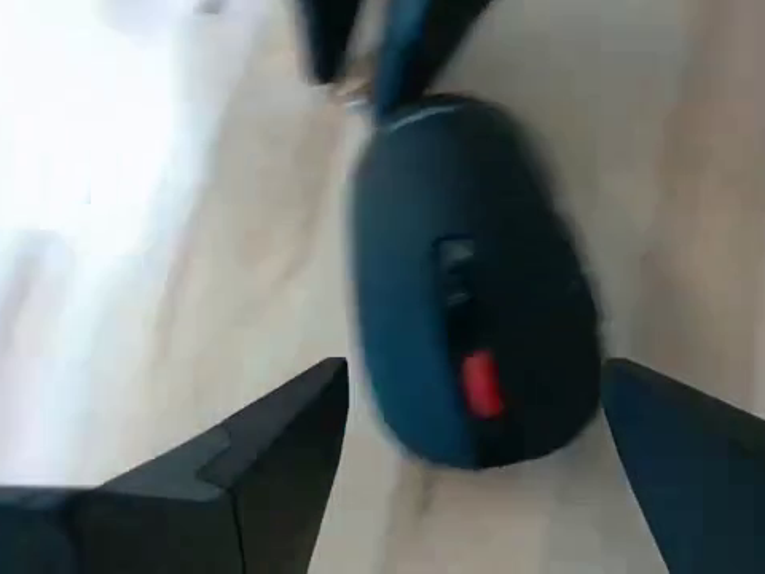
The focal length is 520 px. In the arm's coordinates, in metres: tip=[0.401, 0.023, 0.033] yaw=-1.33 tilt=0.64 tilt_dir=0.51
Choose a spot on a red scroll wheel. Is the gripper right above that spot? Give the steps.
Red scroll wheel: pixel (480, 383)
Where the gripper would land: (479, 386)
Gap right in the picture ≈ 0.000 m
Gap up in the picture ≈ 0.000 m
Picture right, in the arm's axes = (cos(yaw), sin(yaw)) = (cos(-1.33), sin(-1.33)) = (0.238, -0.971)
Picture up, in the arm's axes = (-sin(yaw), cos(yaw)) = (0.971, 0.238)
Move = gap right · picture right + gap up · picture up = 0.000 · (0.238, -0.971) + 0.000 · (0.971, 0.238) = (0.000, 0.000) m
Goal = tip + move = (0.401, 0.023) + (0.000, 0.000) = (0.401, 0.023) m
Length of the move = √(0.000² + 0.000²) = 0.000 m
Lined up (within 0.02 m)? 0.000 < 0.02, so yes
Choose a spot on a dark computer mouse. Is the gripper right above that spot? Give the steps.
Dark computer mouse: pixel (469, 287)
Where the gripper would land: (479, 386)
Gap right in the picture ≈ -0.001 m
Gap up in the picture ≈ 0.021 m
Picture right, in the arm's axes = (cos(yaw), sin(yaw)) = (cos(-1.33), sin(-1.33)) = (0.238, -0.971)
Picture up, in the arm's axes = (-sin(yaw), cos(yaw)) = (0.971, 0.238)
Move = gap right · picture right + gap up · picture up = -0.001 · (0.238, -0.971) + 0.021 · (0.971, 0.238) = (0.020, 0.006) m
Goal = tip + move = (0.401, 0.023) + (0.020, 0.006) = (0.421, 0.029) m
Length of the move = √(0.020² + 0.006²) = 0.021 m
Lined up (within 0.02 m)? 0.021 ≥ 0.02, so no
